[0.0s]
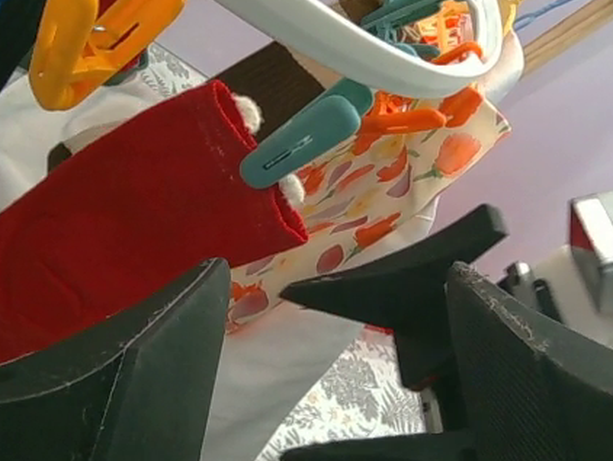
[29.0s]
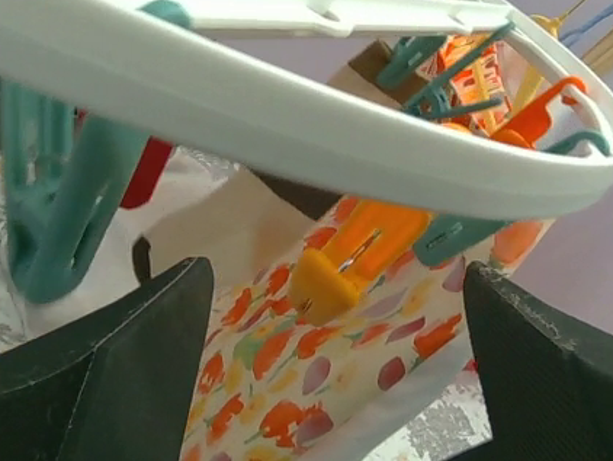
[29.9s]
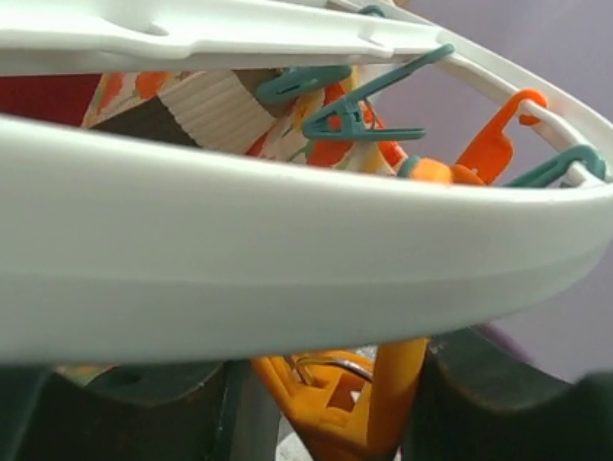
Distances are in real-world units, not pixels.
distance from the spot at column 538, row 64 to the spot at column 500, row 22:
4 inches
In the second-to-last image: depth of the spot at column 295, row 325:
16 inches
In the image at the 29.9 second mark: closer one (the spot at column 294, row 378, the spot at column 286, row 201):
The spot at column 286, row 201
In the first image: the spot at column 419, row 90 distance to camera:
8 inches
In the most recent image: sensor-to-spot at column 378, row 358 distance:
4 inches
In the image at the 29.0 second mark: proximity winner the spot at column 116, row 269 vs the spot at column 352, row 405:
The spot at column 352, row 405
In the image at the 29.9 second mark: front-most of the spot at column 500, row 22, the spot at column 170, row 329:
The spot at column 170, row 329
